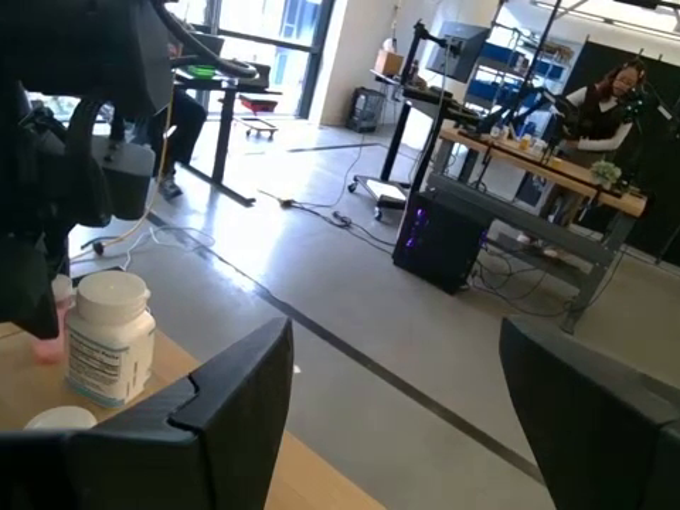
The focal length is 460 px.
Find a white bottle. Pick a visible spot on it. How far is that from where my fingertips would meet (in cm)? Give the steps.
Where the fingertips would meet: at (404, 333), depth ≈ 10.9 cm
White bottle: at (111, 319), depth ≈ 28.1 cm
Forward = object depth − fingertip depth = 28.1 − 10.9 = 17.2 cm
Right of the fingertips ≈ -16.4 cm
Down from the fingertips ≈ 2.1 cm
Total distance = √(forward² + right² + down²) = √(17.2² + (-16.4)² + 2.1²) = 23.9 cm
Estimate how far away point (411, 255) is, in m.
2.842
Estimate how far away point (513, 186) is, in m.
3.330
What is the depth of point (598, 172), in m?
2.630
